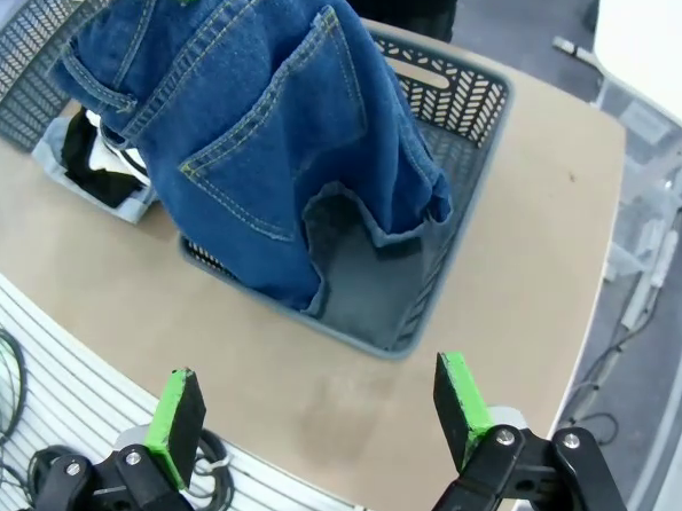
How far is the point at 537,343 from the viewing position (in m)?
0.422

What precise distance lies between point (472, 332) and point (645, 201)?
1.425 m

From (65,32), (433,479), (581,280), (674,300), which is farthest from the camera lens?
(674,300)

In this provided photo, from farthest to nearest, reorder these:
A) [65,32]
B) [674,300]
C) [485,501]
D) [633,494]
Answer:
1. [674,300]
2. [633,494]
3. [65,32]
4. [485,501]

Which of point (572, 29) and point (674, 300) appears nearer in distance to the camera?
point (674, 300)

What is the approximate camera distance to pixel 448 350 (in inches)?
16.85

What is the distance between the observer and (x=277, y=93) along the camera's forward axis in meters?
0.205

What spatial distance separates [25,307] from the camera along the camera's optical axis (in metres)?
0.625

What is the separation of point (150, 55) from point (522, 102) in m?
0.494

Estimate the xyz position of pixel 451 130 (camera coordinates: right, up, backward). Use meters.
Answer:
(0.137, 0.157, -0.491)

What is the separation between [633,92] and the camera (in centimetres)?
53.4

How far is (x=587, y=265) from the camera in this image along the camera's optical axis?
44.1 cm

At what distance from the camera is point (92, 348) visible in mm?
452

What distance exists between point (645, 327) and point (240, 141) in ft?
5.304

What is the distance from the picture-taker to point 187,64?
17.5cm

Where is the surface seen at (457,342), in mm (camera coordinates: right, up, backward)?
(126, -93, -430)

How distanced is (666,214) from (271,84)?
1.725 metres

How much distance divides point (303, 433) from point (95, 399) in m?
0.398

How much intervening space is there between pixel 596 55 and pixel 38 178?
0.933m

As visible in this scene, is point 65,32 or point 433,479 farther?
point 65,32

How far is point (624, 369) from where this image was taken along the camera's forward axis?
47.82 inches

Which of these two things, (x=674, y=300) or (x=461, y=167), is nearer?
(x=461, y=167)

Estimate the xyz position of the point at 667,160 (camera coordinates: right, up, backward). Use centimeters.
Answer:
(73.3, 21.7, -71.1)
